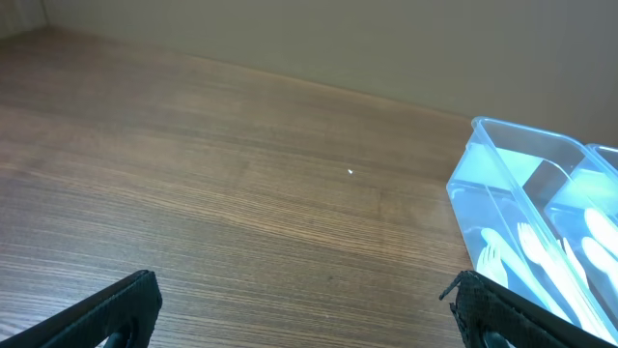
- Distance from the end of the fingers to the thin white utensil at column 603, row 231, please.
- 37.9 centimeters
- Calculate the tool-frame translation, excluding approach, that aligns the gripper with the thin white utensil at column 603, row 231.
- right: 30.5 centimeters, down: 12.1 centimeters
